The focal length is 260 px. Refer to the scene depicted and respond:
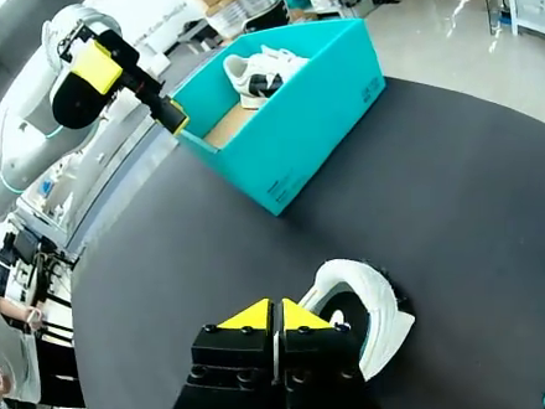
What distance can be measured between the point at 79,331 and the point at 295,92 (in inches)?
31.20

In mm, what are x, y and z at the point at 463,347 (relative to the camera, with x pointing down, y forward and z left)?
(134, 166, -177)

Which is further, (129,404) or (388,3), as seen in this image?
(388,3)

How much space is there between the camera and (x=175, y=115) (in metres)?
0.22

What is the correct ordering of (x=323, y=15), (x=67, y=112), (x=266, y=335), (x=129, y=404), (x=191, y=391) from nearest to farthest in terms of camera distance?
(x=191, y=391) → (x=266, y=335) → (x=67, y=112) → (x=129, y=404) → (x=323, y=15)

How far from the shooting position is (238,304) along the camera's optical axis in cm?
32.5

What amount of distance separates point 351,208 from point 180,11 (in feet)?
14.19

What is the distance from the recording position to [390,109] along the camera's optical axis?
363 millimetres

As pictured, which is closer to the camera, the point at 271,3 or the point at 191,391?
the point at 191,391

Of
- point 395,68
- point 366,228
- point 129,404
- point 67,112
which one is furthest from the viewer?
point 395,68

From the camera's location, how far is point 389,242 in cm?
26.6

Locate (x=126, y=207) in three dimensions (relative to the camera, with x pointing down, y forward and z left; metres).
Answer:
(0.009, 0.689, 0.432)

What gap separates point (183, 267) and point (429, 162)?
406 millimetres

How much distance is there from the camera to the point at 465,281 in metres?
0.20

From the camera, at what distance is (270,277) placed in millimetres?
323

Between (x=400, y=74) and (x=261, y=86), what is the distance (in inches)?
61.50

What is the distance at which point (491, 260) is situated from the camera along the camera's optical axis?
19.0cm

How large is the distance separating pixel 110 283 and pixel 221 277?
14.86 inches

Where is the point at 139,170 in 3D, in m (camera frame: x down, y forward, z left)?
(-0.113, 0.783, 0.443)

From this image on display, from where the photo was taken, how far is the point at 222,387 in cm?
6.5

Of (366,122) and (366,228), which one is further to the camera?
(366,122)

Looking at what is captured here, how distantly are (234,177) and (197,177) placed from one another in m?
0.24

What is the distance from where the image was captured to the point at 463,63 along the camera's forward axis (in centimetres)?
126.0
